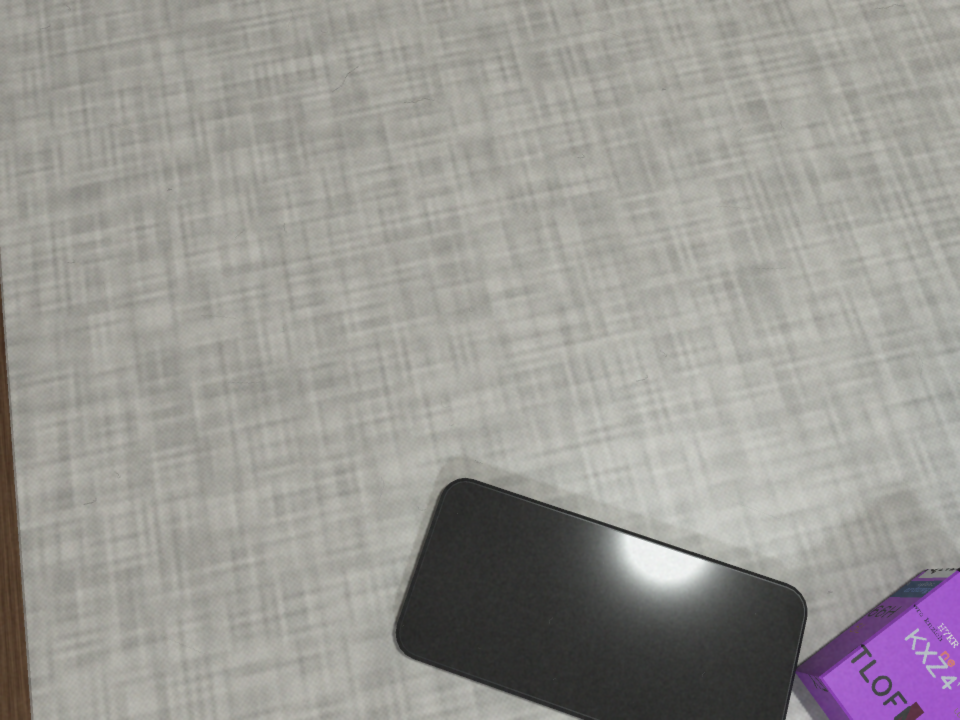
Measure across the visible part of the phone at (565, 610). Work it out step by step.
Physical size ≈ 14.9 cm
Edge pixels: (418, 562), (792, 686)
Size in the image = √((792 − 418)² + (686 − 562)²) = 394 px
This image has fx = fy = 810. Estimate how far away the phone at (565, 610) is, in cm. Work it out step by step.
Distance = focal length × physical size ÷ size in the image = 810 × 14.9 ÷ 394 = 30.6 cm
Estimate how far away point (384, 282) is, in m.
0.36
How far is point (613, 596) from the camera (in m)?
0.31
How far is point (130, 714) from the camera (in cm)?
31.1
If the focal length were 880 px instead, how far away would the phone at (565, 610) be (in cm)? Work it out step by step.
Distance = focal length × physical size ÷ size in the image = 880 × 14.9 ÷ 394 = 33.3 cm
